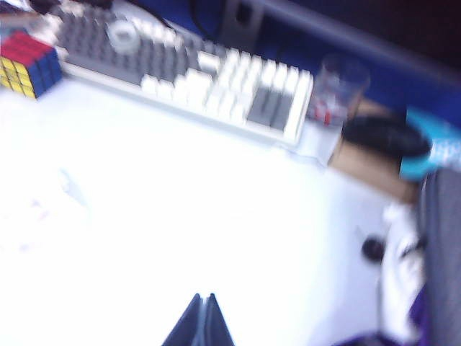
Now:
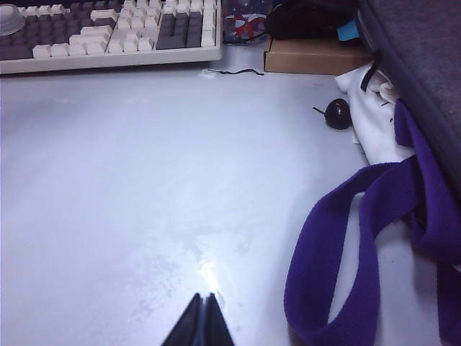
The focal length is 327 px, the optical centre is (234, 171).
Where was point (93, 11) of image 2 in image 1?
[200, 53]
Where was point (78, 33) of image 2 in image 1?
[184, 74]
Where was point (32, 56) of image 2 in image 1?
[140, 85]
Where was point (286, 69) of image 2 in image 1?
[346, 172]
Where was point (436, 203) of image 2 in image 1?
out of view
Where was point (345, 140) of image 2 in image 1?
[371, 272]
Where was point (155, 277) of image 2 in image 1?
out of view
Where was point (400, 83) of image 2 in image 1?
[429, 280]
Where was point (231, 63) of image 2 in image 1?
[302, 142]
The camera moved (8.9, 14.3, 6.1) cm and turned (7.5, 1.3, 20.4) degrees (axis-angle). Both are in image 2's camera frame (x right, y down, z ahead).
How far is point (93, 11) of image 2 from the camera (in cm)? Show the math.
In image 1: (200, 53)
Lens distortion: small
With the camera's turn undone = (200, 53) rotated by (-7.5, -1.3, -20.4) degrees = (163, 118)
Disparity in y = 118 - 11 = 107 px
Pixels from centre = 118 - 171 = -53 px
Depth = (focal length * move down - pixels from centre * move ahead) / disparity = (327 * 14.3 - (-53) * 6.1) / 107 = (4676.1 - (-323.3)) / 107 = 4999.4 / 107 = 46.7 cm
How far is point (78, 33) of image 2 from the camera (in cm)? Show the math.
In image 1: (184, 74)
Lens distortion: small
With the camera's turn undone = (184, 74) rotated by (-7.5, -1.3, -20.4) degrees = (155, 142)
Disparity in y = 142 - 33 = 109 px
Pixels from centre = 142 - 171 = -29 px
Depth = (focal length * move down - pixels from centre * move ahead) / disparity = (327 * 14.3 - (-29) * 6.1) / 109 = (4676.1 - (-176.9)) / 109 = 4853 / 109 = 44.5 cm
